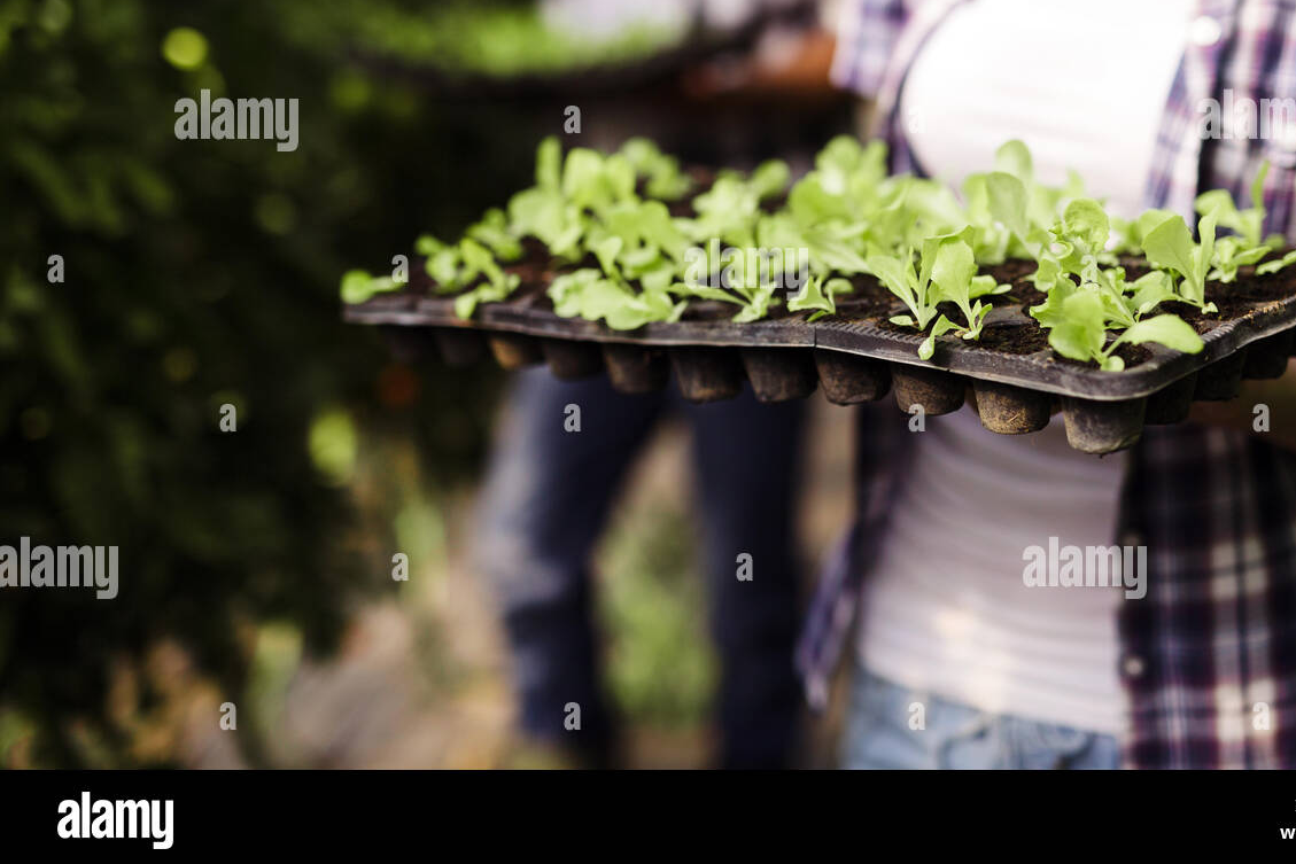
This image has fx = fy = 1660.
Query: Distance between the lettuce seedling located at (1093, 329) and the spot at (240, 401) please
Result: ~94.5 centimetres
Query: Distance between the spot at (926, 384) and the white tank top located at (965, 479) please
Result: ~27.3 centimetres
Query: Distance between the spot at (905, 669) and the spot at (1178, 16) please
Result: ~42.8 centimetres
